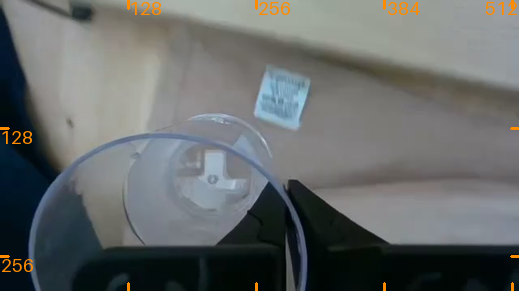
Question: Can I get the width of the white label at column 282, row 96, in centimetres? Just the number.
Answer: 2.6

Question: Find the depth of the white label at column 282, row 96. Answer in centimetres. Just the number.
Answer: 14.6

